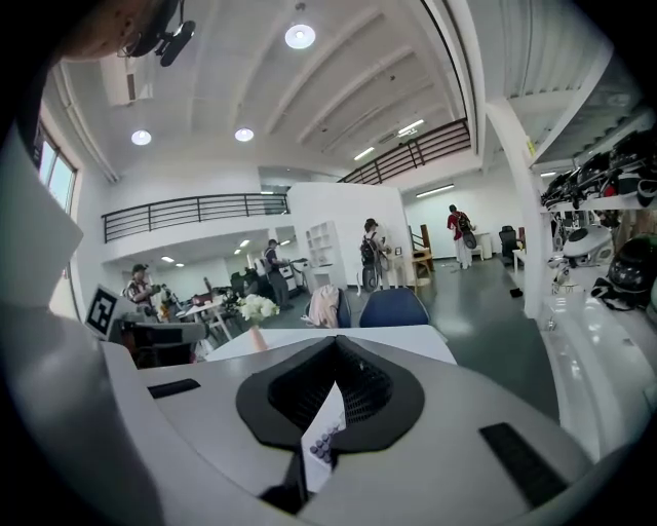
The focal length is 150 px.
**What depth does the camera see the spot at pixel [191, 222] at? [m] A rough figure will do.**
roughly 3.31 metres

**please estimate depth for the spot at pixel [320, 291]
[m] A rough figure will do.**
roughly 1.31 metres

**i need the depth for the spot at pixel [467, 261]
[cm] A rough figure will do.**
roughly 299 centimetres

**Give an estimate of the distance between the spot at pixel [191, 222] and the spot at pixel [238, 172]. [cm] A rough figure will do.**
roughly 220 centimetres

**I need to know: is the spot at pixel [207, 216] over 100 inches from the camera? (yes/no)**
yes

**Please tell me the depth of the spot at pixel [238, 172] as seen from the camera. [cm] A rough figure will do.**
roughly 420 centimetres

